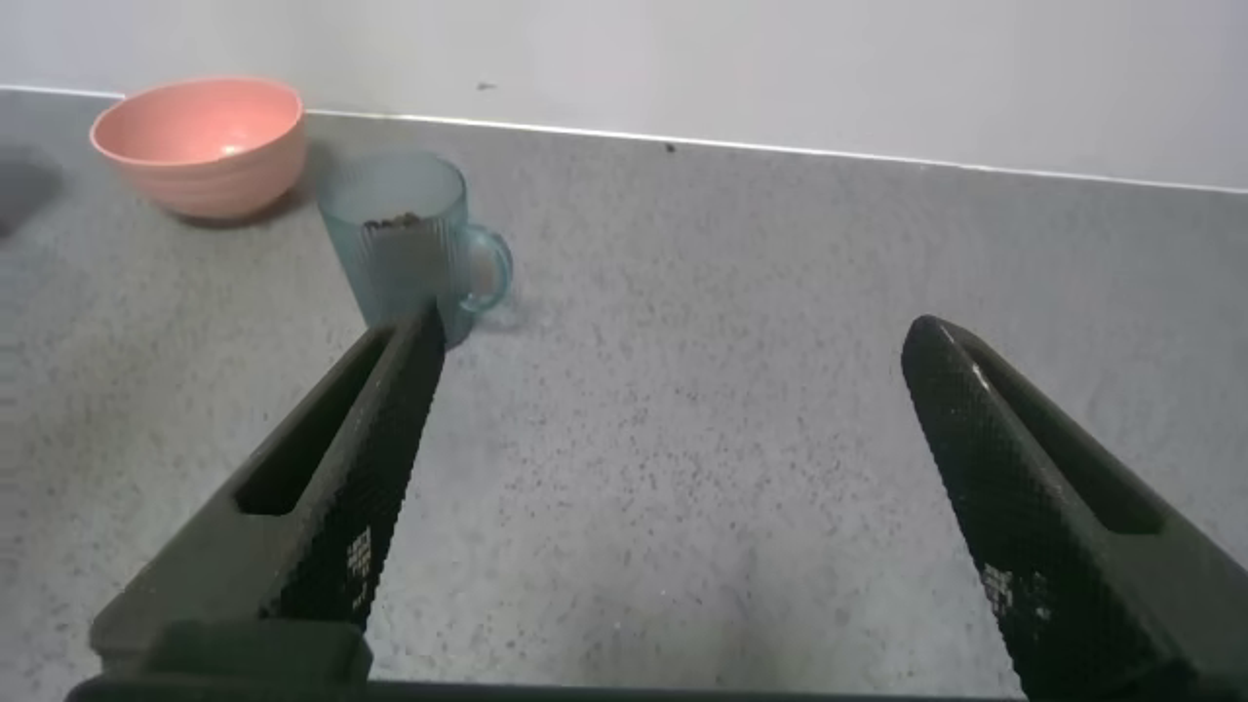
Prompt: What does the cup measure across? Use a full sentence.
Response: The real-world width of the cup is close to 8.4 centimeters.

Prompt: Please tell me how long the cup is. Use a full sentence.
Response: The overall length of the cup works out to 13.0 centimeters.

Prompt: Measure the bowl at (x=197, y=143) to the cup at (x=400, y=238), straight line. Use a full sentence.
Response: Going straight from the bowl to the cup covers 33.0 centimeters.

